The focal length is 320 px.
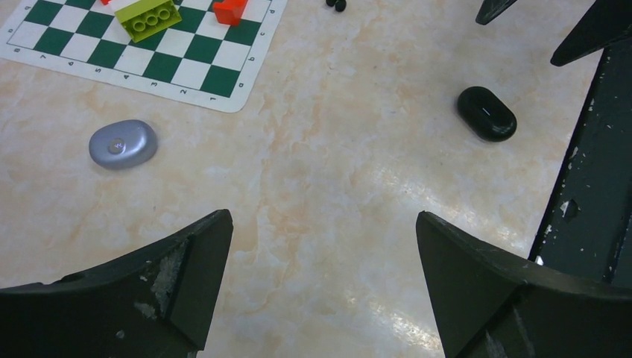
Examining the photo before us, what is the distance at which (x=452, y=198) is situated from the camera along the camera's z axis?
319 mm

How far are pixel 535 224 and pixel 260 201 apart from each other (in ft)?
0.882

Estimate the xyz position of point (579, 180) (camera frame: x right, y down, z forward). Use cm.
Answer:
(25.9, 0.2, 31.9)

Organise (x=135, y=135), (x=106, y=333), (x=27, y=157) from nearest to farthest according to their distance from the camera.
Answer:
(x=106, y=333), (x=135, y=135), (x=27, y=157)

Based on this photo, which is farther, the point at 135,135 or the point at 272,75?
the point at 272,75

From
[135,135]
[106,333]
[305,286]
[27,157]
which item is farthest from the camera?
[27,157]

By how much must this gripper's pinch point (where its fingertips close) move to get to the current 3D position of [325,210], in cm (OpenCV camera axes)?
(0.4, 1.2, 16.8)

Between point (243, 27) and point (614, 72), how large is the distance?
43.2 cm

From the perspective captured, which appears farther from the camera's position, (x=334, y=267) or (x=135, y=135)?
(x=135, y=135)

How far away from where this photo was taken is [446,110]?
35.1 centimetres

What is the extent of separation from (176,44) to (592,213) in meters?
0.486

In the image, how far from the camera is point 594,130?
337 millimetres

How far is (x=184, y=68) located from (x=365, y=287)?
0.314m

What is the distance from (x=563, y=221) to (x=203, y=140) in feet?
1.215

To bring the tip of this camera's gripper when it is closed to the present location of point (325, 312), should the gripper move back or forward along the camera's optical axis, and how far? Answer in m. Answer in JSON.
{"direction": "forward", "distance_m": 0.138}

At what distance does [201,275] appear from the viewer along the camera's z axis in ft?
0.376

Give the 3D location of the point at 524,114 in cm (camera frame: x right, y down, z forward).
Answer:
(22.1, -7.0, 34.7)

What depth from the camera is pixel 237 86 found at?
1.199 feet

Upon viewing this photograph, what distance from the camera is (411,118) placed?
0.348 m

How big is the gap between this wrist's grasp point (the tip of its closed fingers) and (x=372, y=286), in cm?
17.1

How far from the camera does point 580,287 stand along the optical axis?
0.223ft

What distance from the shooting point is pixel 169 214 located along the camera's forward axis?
0.320 m

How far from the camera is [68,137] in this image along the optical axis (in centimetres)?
35.1

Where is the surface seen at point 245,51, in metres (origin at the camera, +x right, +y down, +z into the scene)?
(-0.090, -0.151, 0.381)

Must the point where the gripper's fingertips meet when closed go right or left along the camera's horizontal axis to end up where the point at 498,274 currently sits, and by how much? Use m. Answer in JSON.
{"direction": "right", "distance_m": 0.044}

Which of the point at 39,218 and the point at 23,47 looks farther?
the point at 23,47

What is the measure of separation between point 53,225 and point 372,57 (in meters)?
0.382
